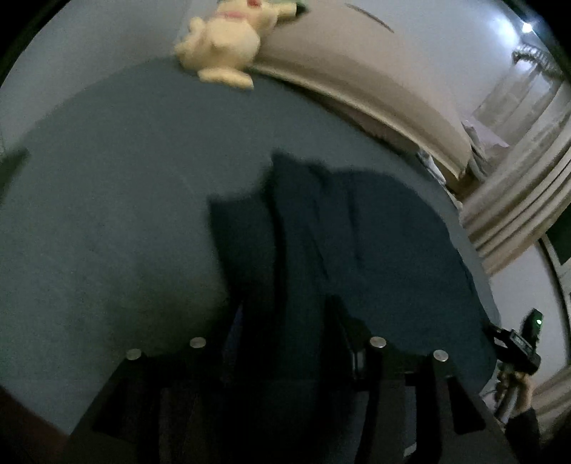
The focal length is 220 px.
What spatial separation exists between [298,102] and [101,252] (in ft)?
1.86

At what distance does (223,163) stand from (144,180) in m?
0.09

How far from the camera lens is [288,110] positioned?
41.6 centimetres

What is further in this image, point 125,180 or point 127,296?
point 125,180

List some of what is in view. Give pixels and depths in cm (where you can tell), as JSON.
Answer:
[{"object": "dark blue garment", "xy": [375, 243]}, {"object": "grey bed", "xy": [107, 214], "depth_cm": 13.1}]

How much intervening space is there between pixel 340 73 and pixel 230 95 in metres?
0.40

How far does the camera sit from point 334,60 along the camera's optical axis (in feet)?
1.56

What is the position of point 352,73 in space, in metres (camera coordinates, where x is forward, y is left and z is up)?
(0.500, -0.204, 0.532)

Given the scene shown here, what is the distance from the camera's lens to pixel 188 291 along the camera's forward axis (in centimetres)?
13.8

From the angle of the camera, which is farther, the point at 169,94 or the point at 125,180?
the point at 169,94

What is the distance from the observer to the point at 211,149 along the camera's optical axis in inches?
8.96

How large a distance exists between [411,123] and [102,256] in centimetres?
87.0

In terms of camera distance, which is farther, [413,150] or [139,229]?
[413,150]

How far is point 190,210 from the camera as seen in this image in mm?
173

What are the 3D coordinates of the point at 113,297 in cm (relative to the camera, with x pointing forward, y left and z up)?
(10.7, 11.3, -3.4)

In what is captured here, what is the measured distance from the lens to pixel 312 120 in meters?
0.45

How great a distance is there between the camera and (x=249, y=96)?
0.37 meters

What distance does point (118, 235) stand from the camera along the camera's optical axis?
5.09 inches
